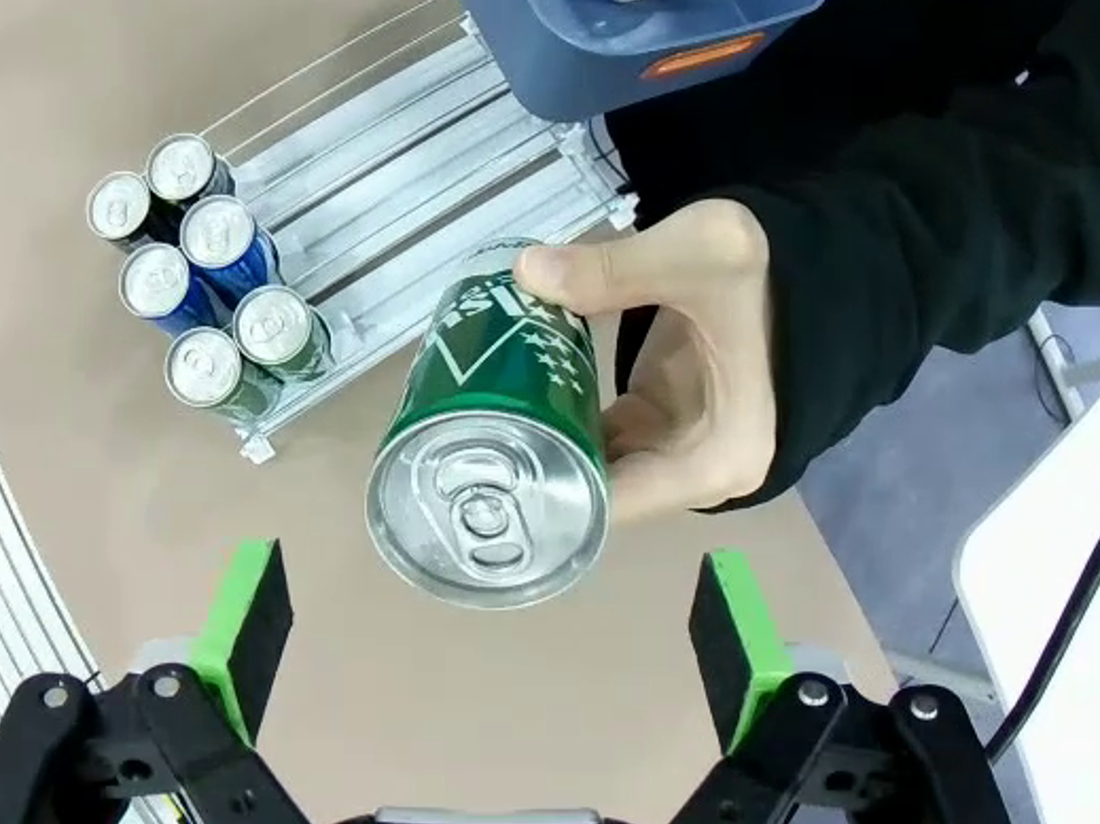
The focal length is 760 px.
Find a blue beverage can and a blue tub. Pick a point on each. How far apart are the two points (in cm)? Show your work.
Blue beverage can: at (227, 246), depth: about 48.3 cm
Blue tub: at (579, 56), depth: about 35.4 cm
Difference across the image: about 22.8 cm
Depth difference = 48.3 - 35.4 = 12.9 cm
Distance = sqrt(difference across the image^2 + depth difference^2) = sqrt(22.8^2 + 12.9^2) = 26.2 cm
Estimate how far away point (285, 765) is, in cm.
56.0
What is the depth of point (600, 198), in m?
0.638
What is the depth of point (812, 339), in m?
0.239
